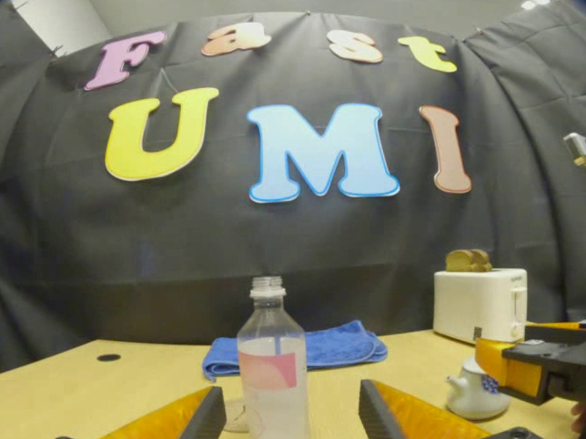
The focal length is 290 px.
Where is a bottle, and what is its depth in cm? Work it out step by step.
Pixel: (271, 336)
Edge pixels: (239, 369), (306, 365)
Apparent size = √((306 − 239)² + (369 − 365)²) = 67 px
Physical size ≈ 5.9 cm
Depth = focal length × physical size ÷ apparent size = 290 × 5.9 ÷ 67 = 25.5 cm
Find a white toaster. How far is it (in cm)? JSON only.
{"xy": [482, 298], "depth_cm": 47.4}
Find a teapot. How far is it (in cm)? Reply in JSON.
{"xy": [478, 403], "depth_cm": 23.5}
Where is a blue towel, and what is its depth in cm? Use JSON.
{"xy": [344, 345], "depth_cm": 54.8}
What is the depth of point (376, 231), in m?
0.678
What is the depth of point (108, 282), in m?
0.665
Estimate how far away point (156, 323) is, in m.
0.683
